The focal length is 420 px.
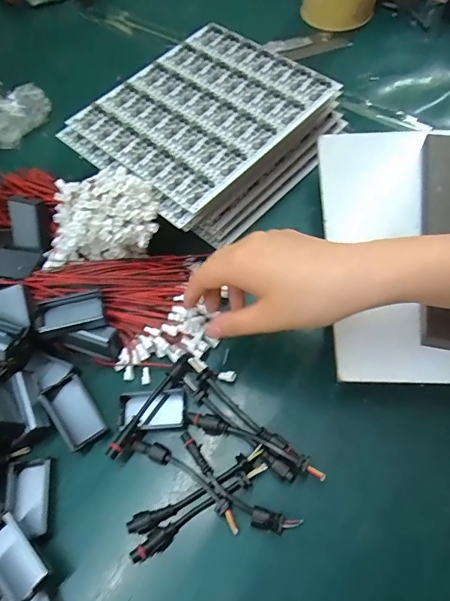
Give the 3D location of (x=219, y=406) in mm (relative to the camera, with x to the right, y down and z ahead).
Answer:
(-4, 83, 333)

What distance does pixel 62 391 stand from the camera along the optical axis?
33.4cm

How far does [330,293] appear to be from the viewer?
25.8 centimetres

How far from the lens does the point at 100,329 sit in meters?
0.34

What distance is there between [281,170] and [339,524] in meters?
0.32

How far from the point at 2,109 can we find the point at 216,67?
0.760ft

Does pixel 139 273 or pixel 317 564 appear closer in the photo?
pixel 317 564

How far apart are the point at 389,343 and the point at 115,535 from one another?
9.62 inches

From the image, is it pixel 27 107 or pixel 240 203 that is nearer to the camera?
pixel 240 203

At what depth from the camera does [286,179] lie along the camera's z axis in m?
0.43

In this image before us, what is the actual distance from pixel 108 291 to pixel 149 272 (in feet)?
0.12

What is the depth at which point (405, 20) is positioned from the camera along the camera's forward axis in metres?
0.56

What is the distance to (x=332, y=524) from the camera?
294 millimetres

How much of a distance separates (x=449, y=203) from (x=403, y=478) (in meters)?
0.23

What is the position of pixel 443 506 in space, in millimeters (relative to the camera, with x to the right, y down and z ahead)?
(148, 140, 286)

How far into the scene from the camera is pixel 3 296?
351 mm

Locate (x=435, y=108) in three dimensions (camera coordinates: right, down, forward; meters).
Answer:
(0.236, -0.215, 0.473)

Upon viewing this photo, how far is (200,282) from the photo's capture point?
0.998ft

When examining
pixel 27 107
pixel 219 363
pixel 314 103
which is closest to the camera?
pixel 219 363

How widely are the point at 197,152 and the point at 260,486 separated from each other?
278 mm

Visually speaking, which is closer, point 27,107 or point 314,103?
point 314,103

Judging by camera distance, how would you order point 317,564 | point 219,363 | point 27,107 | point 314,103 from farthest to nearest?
1. point 27,107
2. point 314,103
3. point 219,363
4. point 317,564

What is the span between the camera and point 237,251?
28.5cm
